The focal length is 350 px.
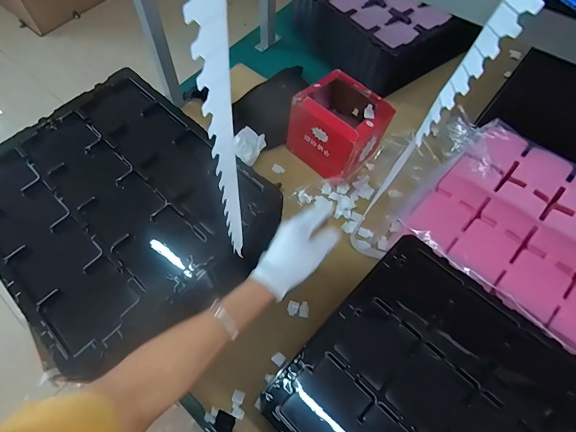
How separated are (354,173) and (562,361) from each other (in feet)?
1.377

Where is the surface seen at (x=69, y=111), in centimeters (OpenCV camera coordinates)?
(-34.5, -16.5, 50.8)

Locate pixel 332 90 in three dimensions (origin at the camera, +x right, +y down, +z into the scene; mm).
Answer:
(82, -241, 678)

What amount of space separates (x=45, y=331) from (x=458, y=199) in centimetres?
62.9

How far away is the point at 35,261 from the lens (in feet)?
1.315

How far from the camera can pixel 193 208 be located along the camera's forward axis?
1.480 ft

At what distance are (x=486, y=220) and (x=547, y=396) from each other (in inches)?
9.99

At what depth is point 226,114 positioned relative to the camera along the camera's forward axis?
0.782ft

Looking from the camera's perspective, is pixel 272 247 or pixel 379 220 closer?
pixel 272 247

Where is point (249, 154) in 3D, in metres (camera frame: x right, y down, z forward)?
(-0.081, -0.126, 0.703)

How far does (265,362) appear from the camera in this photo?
1.902 ft

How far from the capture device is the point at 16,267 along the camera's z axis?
39.3 cm

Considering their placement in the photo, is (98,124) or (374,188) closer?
(98,124)

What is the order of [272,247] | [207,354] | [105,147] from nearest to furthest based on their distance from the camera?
[207,354] < [272,247] < [105,147]

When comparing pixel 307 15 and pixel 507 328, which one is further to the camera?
pixel 307 15

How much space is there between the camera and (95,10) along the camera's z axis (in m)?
2.088

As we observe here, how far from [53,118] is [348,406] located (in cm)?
59.7

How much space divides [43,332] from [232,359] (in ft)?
0.992

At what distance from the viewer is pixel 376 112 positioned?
2.075 ft

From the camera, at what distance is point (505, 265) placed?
0.564 m

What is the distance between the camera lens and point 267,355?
0.585 meters

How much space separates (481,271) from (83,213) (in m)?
0.585

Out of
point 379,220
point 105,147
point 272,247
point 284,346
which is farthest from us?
point 379,220
